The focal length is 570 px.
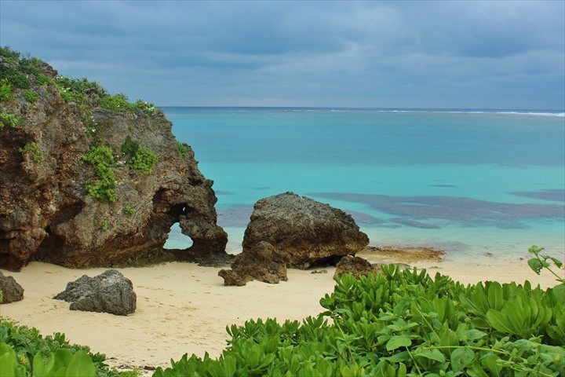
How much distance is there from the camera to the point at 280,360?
289 cm

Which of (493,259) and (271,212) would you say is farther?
(493,259)

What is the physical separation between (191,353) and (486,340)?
457 centimetres

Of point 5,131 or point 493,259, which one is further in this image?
point 493,259

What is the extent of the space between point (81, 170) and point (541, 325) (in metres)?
9.69

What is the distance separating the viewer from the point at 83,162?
36.3 ft

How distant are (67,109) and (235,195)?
592 inches

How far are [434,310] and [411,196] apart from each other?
952 inches

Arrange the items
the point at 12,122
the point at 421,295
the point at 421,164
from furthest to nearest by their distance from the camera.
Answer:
1. the point at 421,164
2. the point at 12,122
3. the point at 421,295

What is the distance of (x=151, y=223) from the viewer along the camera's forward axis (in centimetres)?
1254

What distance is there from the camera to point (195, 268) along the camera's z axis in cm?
1260

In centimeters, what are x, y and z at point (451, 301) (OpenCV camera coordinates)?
(92, 62, 312)

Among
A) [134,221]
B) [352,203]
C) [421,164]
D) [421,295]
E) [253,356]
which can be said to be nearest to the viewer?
[253,356]

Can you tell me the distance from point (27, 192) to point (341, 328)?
8031mm

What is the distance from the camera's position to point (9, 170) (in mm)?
9781

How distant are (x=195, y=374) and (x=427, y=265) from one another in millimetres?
12490

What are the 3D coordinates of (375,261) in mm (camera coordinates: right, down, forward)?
(2409, 1901, 14805)

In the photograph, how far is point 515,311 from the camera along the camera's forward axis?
9.16 ft

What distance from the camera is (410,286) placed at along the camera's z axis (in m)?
3.73

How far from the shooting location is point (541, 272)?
13812 millimetres

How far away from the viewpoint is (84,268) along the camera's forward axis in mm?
11195

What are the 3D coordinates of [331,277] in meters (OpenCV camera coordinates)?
(1.04, 1.90, 12.16)

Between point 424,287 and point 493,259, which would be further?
point 493,259
